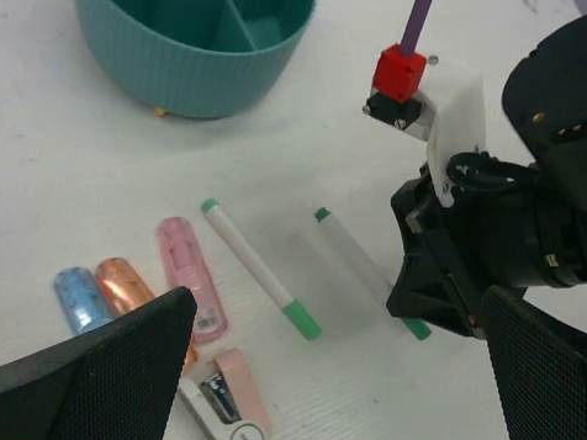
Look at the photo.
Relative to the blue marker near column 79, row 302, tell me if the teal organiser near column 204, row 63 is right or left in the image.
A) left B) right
B
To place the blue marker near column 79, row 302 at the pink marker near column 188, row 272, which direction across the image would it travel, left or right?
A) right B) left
A
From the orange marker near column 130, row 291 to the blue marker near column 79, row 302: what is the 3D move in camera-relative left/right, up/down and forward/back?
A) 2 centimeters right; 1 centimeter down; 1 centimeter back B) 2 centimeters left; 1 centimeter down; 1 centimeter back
B
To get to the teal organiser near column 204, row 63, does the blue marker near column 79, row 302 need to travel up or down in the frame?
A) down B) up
B
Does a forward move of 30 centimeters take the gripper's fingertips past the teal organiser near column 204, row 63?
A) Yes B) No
A
